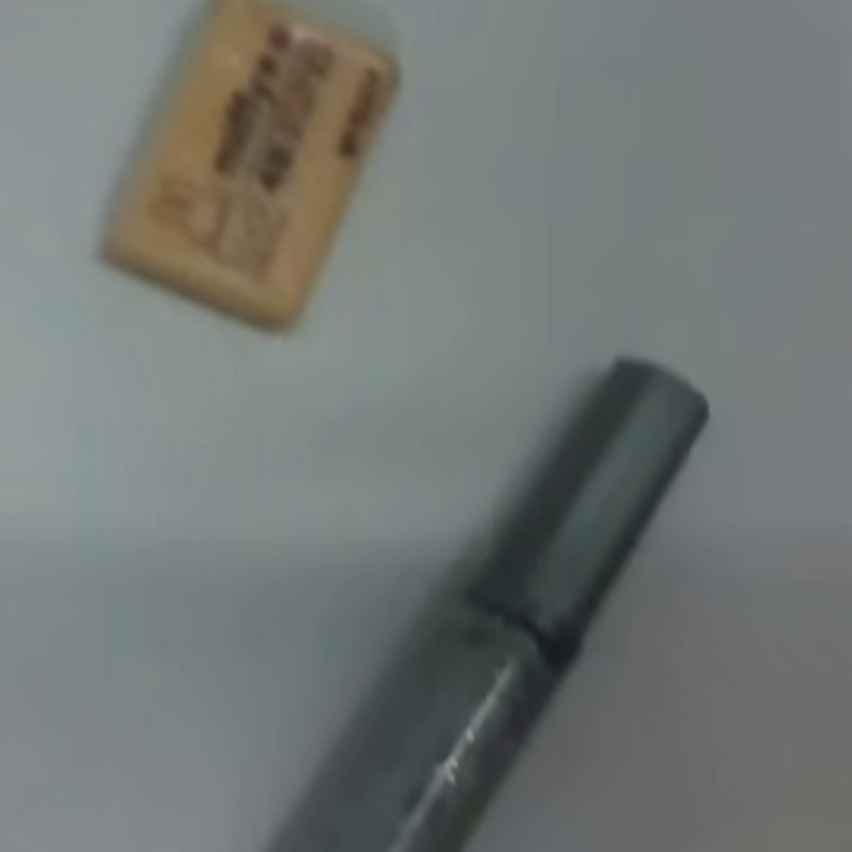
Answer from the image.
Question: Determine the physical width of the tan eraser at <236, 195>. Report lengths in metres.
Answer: 0.022 m

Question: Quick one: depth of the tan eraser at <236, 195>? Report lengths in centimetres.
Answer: 20.1 cm

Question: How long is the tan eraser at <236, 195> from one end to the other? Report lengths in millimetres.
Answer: 32 mm

